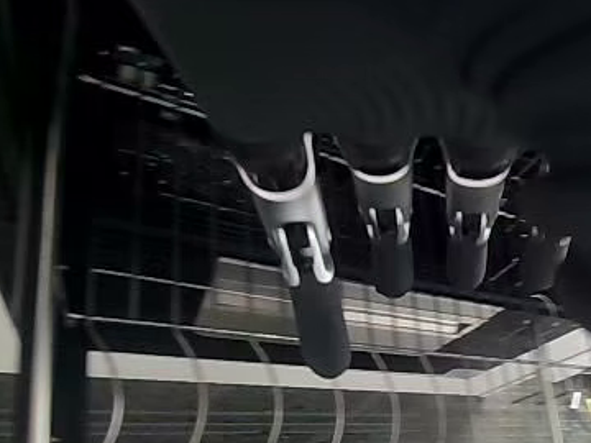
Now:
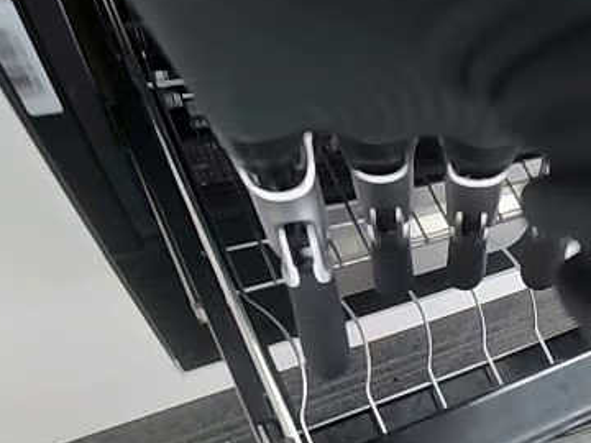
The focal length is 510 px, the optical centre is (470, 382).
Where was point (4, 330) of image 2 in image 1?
out of view
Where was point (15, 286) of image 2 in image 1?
out of view
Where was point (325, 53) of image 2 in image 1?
on the gripper
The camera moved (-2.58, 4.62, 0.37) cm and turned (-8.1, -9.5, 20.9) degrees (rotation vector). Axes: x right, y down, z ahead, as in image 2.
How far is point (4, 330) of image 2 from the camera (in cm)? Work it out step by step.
In image 1: out of view, so can't triangulate
Estimated depth: about 39.5 cm
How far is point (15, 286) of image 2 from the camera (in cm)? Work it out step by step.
In image 1: out of view, so can't triangulate
Estimated depth: about 35.9 cm
